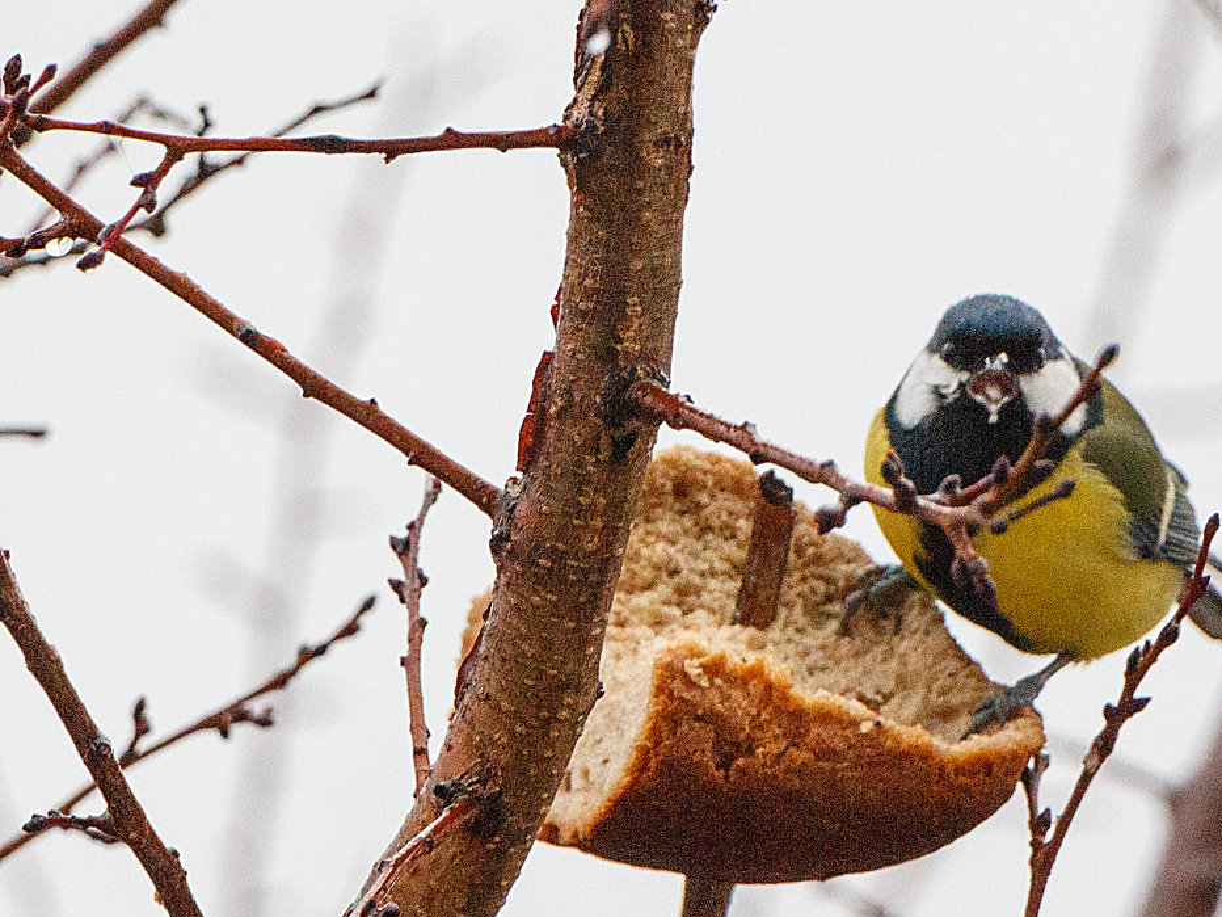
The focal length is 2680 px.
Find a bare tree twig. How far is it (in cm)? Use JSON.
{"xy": [414, 629], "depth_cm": 42.6}
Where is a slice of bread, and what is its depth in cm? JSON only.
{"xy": [771, 709], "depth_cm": 46.7}
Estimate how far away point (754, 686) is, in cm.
46.8
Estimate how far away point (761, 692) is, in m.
0.467
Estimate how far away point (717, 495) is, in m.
0.591
